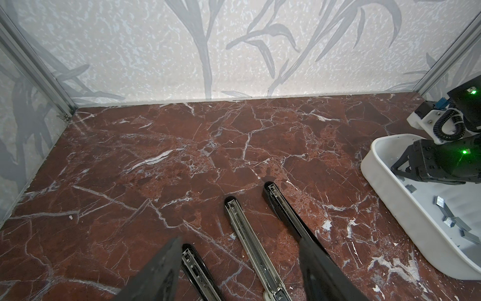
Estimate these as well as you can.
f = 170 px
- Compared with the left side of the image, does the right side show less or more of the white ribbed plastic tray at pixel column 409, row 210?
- More
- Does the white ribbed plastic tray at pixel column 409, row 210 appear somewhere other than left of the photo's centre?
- Yes
